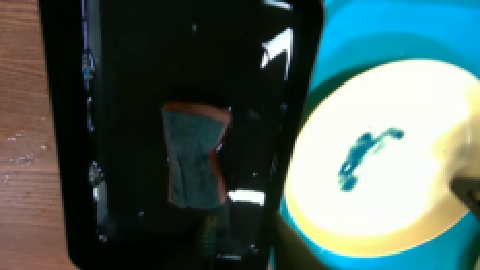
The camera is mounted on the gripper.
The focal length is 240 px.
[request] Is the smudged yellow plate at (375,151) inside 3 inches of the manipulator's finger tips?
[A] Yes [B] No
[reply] B
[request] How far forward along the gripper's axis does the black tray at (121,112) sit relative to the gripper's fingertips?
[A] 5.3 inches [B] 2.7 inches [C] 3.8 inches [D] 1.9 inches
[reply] A
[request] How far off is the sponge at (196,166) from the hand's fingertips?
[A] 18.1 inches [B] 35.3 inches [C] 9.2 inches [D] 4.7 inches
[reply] D
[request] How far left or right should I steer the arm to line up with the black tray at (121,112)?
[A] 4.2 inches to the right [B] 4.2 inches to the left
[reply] B
